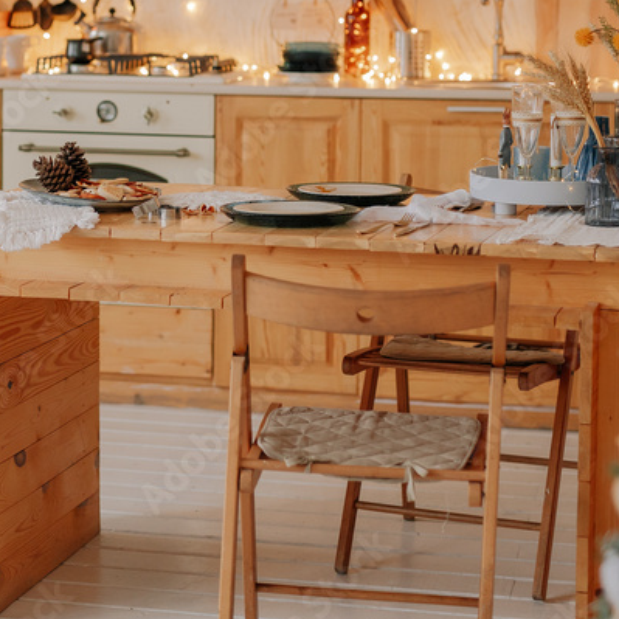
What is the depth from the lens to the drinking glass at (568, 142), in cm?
285.4
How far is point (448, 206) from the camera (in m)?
2.869
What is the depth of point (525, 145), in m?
2.875
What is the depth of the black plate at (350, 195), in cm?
296.3
